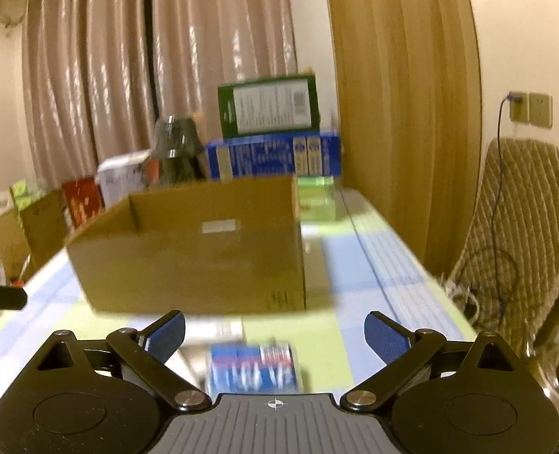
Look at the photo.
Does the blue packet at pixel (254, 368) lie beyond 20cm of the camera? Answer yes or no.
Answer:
yes
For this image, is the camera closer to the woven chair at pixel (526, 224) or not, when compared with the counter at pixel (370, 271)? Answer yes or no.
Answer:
no
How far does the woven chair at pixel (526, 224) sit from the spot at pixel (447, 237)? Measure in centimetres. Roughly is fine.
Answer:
37cm
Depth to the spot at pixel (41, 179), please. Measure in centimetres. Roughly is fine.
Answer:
122cm
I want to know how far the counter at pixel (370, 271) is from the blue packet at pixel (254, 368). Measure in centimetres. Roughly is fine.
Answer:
27cm
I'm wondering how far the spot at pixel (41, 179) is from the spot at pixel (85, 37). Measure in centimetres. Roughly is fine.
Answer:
93cm
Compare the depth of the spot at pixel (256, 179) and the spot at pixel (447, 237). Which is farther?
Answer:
the spot at pixel (447, 237)
